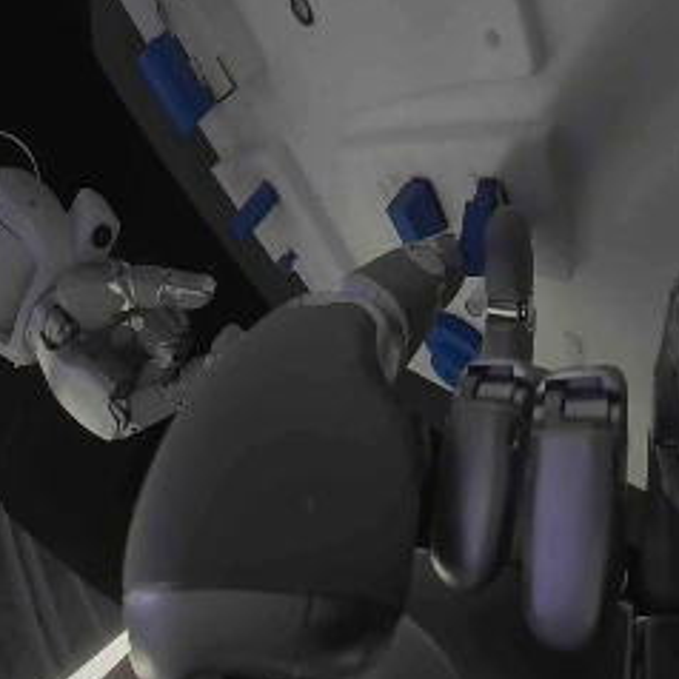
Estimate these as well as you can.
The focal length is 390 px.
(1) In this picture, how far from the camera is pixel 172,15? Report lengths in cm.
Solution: 19.0
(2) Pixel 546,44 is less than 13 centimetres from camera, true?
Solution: Yep
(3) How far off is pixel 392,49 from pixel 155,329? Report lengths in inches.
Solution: 9.2
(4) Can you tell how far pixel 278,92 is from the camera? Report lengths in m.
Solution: 0.206
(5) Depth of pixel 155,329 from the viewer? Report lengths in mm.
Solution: 278
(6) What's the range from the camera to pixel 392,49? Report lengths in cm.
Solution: 11.7
